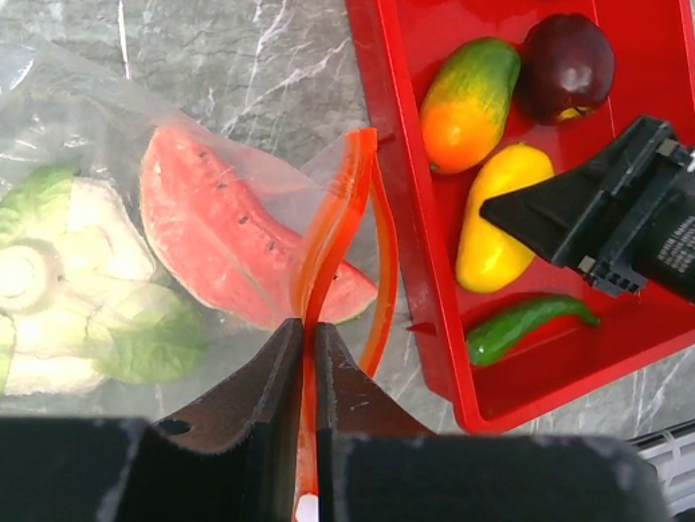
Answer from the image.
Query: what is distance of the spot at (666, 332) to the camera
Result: Its depth is about 439 mm.
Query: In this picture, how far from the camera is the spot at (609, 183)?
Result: The depth is 307 mm.
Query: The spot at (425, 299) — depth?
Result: Maybe 377 mm.
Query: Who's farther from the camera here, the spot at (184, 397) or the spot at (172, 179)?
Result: The spot at (184, 397) is further.
